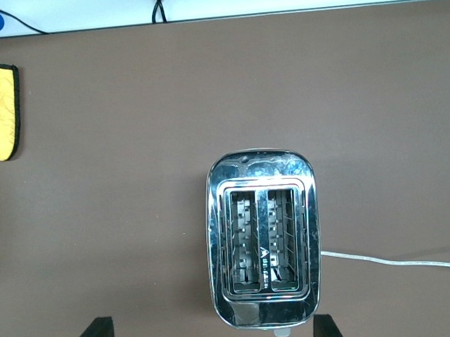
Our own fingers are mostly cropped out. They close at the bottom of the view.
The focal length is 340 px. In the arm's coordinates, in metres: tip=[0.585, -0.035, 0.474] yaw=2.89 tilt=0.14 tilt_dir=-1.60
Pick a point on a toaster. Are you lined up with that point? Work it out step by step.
Toaster: pixel (262, 241)
Going straight down, the gripper lands at: (233, 246)
Error right in the picture ≈ 0.039 m
Error up in the picture ≈ 0.007 m
Picture right, in the arm's axes = (cos(yaw), sin(yaw)) = (cos(2.89), sin(2.89)) = (-0.969, 0.249)
Picture up, in the arm's axes = (-sin(yaw), cos(yaw)) = (-0.249, -0.969)
Move = error right × picture right + error up × picture up = 0.039 × (-0.969, 0.249) + 0.007 × (-0.249, -0.969) = (-0.040, 0.003) m
New position = tip + move = (0.585, -0.035) + (-0.040, 0.003) = (0.545, -0.032) m
Length of the move = √((-0.040)² + 0.003²) = 0.040 m
Lined up (within 0.02 m)? 0.040 ≥ 0.02, so no
